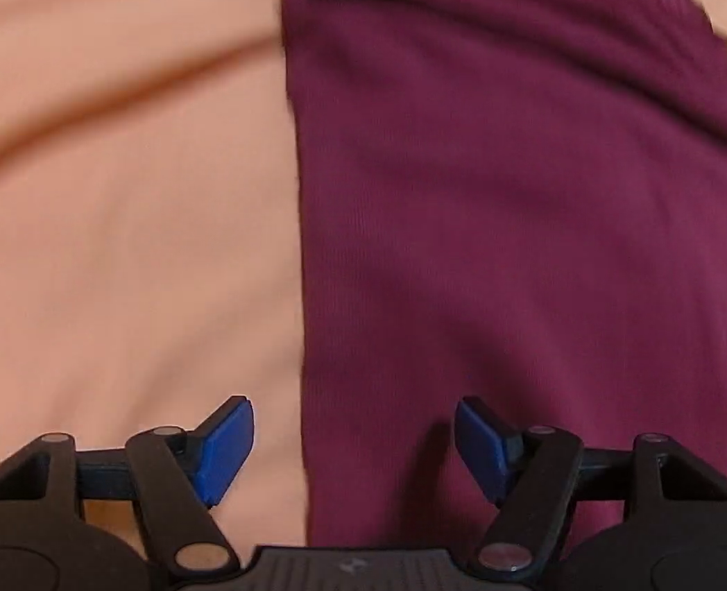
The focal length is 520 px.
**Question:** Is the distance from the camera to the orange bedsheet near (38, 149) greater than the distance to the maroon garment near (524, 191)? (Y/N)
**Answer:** N

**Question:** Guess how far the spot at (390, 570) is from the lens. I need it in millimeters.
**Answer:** Approximately 61 mm

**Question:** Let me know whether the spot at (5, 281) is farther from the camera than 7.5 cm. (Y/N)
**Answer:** Y

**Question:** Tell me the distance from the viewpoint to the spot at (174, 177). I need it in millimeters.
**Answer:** Approximately 175 mm

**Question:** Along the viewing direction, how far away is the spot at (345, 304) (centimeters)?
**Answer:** Approximately 18.4 cm

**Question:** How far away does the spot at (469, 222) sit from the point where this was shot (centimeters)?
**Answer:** Approximately 20.2 cm

